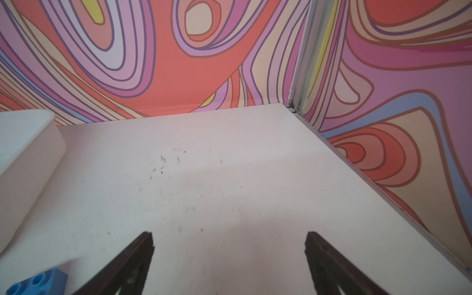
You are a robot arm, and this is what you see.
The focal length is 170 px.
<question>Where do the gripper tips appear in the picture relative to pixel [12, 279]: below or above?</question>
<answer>above</answer>
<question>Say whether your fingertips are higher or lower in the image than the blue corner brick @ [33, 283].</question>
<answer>higher</answer>
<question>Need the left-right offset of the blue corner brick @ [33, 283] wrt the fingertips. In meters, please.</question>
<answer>left by 0.165 meters</answer>
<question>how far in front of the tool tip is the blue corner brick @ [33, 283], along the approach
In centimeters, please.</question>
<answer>roughly 1.7 centimeters</answer>
